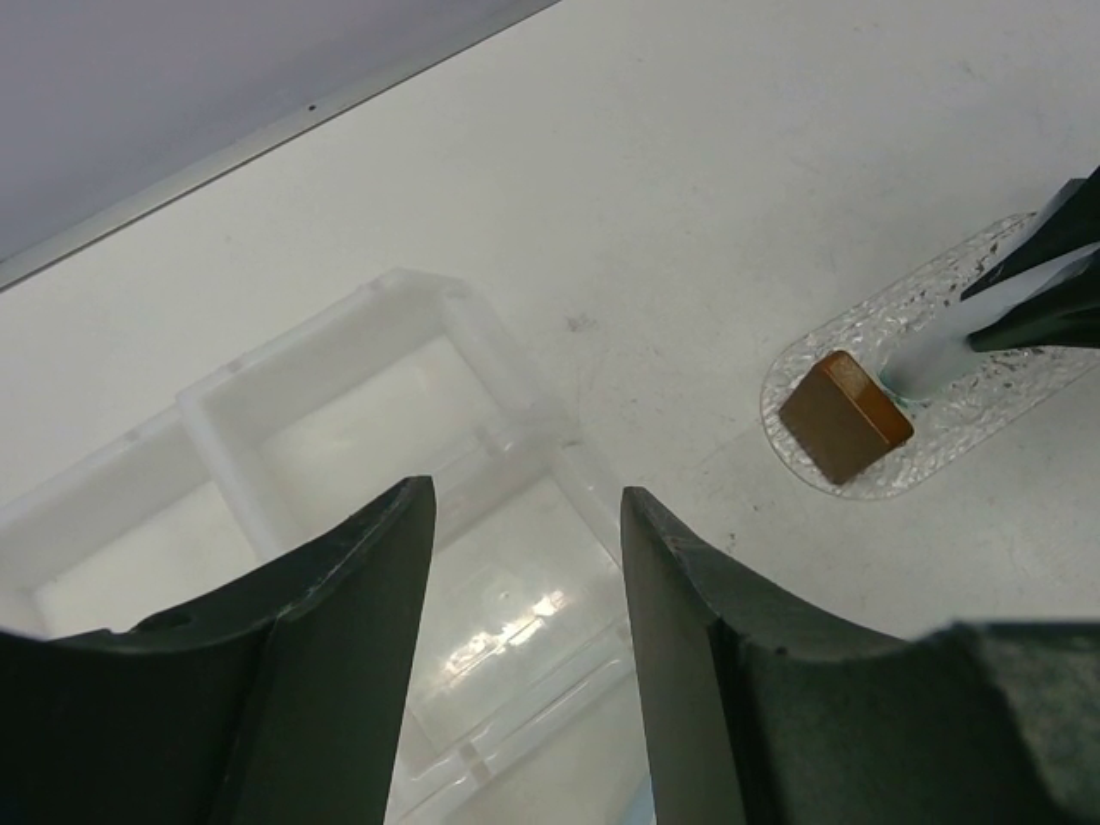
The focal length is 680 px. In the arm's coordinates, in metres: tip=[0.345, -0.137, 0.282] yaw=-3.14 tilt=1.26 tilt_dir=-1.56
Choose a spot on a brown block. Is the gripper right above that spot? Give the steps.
Brown block: at (837, 413)
Where the gripper would land: (550, 617)
Offset right in the picture ≈ 0.157 m
Offset up in the picture ≈ 0.102 m
Picture right, in the arm's axes = (cos(yaw), sin(yaw)) = (cos(-3.14), sin(-3.14)) = (-1.000, -0.002)
Picture up, in the arm's axes = (-sin(yaw), cos(yaw)) = (0.002, -1.000)
Move = offset right · picture right + offset up · picture up = 0.157 · (-1.000, -0.002) + 0.102 · (0.002, -1.000) = (-0.157, -0.102) m
New position = tip + move = (0.345, -0.137) + (-0.157, -0.102) = (0.188, -0.239) m
Distance to move = √((-0.157)² + (-0.102)²) = 0.187 m
Lined up (within 0.02 m)? 0.187 ≥ 0.02, so no
